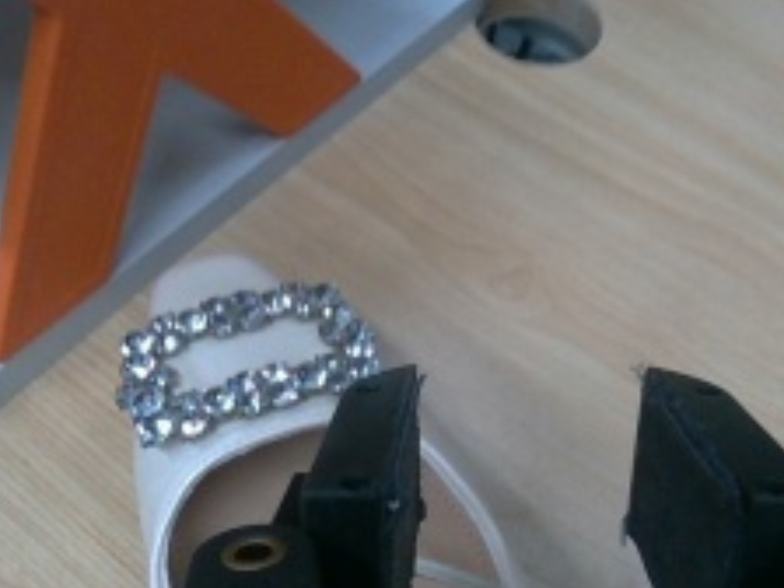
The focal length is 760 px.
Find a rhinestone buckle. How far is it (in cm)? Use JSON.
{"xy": [180, 411], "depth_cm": 16.1}
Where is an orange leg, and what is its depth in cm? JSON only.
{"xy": [127, 33], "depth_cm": 16.9}
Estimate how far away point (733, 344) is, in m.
0.23
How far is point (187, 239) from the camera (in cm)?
22.9
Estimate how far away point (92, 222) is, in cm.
19.3
